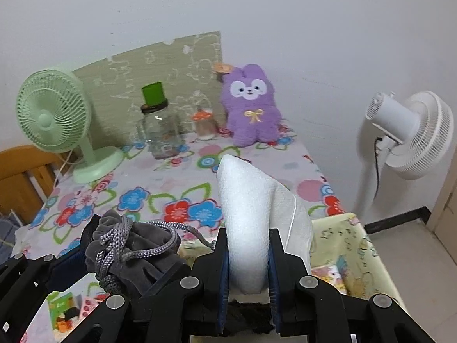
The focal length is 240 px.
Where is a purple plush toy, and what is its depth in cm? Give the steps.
Pixel: (248, 93)
Opposite edges: (227, 110), (274, 100)
Span in pixels = √((274 - 227)² + (110 - 100)²) = 48 px
Actual span ≈ 12.1 cm
Depth = focal length × actual span / span in pixels = 240 × 12.1 / 48 = 60.5 cm
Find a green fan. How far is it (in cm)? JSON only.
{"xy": [52, 102], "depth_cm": 37.5}
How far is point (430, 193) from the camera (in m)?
1.031
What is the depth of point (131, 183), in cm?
51.4
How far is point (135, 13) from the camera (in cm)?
48.7
